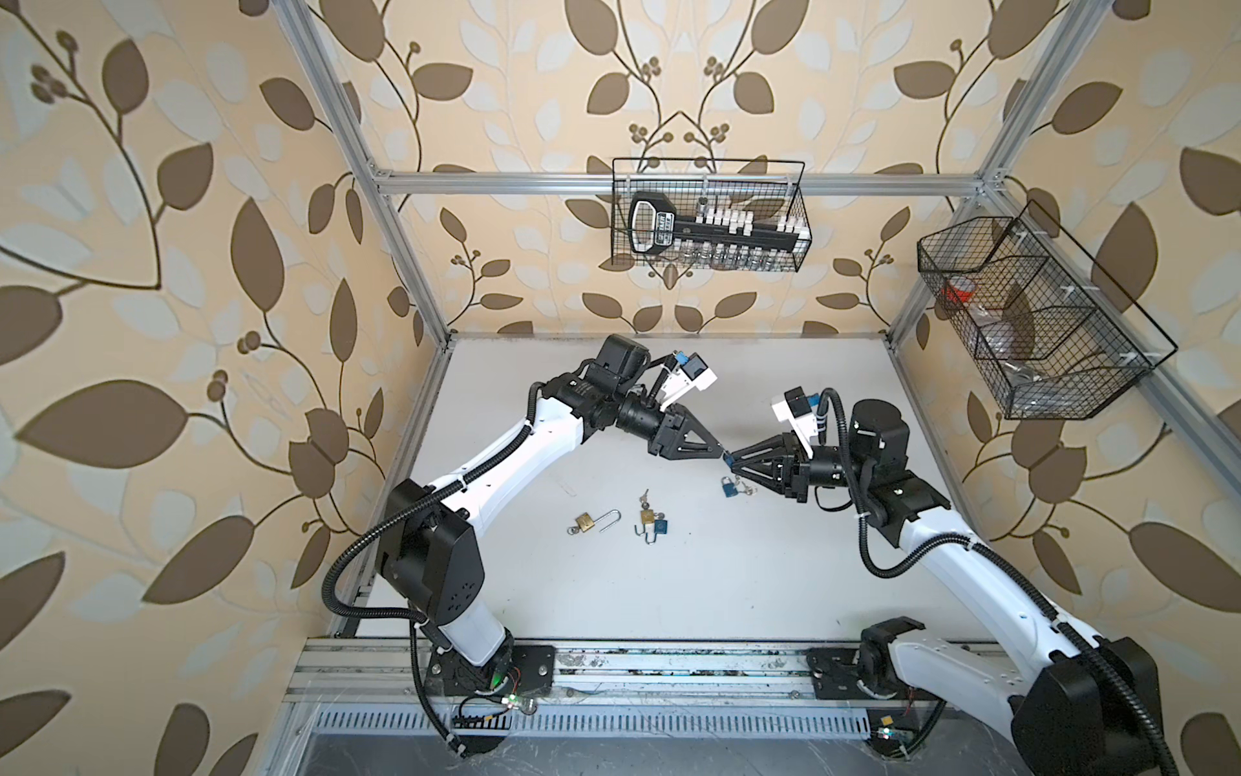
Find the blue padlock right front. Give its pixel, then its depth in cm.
(728, 489), 95.3 cm
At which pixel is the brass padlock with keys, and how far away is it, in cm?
(647, 515), 91.5 cm
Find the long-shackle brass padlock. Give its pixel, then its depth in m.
(584, 522), 0.910 m
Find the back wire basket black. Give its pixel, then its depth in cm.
(769, 189), 92.5 cm
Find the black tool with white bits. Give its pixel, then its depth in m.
(656, 227), 0.863 m
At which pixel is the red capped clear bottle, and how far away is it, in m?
(960, 289), 0.891 m
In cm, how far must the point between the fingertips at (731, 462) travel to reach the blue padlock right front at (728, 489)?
27.8
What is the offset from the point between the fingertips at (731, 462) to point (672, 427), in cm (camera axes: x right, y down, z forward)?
-8.9, -5.5, -4.6
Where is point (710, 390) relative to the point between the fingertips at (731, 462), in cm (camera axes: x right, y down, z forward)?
-3.6, -10.5, -3.5
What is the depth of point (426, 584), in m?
0.448
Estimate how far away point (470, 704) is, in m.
0.727
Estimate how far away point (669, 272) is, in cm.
112.4
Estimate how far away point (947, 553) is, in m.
0.510
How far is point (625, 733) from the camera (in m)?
0.706
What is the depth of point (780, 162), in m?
0.911
